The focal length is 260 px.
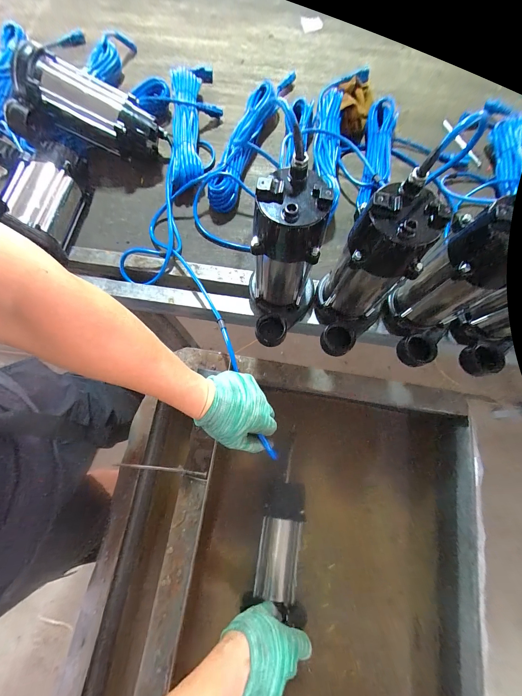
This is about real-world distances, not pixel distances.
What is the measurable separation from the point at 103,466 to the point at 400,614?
2.959 ft

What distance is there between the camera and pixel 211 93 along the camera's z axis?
69.3 centimetres

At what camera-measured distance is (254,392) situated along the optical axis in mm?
387

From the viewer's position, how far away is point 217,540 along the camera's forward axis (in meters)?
0.52

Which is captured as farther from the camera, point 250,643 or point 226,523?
point 226,523

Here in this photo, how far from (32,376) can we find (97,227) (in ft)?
1.13

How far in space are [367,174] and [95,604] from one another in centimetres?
93.3

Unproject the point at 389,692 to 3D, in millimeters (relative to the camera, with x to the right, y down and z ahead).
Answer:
(245, 657, 496)

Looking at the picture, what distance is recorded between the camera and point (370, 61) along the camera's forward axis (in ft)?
2.23

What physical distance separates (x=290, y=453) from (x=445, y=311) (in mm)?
408

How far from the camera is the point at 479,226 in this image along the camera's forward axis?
30.9cm

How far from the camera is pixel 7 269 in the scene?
0.19 metres

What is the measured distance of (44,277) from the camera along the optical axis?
20.0cm

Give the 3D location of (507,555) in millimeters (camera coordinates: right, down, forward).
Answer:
(1061, 895, 1121)

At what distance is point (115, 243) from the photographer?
1.816 ft

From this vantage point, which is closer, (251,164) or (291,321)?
(291,321)

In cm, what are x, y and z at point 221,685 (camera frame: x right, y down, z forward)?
(-4.6, 39.6, 30.5)

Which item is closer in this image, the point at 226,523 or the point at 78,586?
the point at 226,523

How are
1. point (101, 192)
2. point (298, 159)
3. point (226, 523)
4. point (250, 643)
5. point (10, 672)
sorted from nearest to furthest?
point (298, 159)
point (250, 643)
point (226, 523)
point (101, 192)
point (10, 672)

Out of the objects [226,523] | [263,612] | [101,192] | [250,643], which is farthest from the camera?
[101,192]

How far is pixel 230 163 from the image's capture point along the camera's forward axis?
566 millimetres

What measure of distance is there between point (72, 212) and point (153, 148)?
23.8 centimetres

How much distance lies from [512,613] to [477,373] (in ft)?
4.57
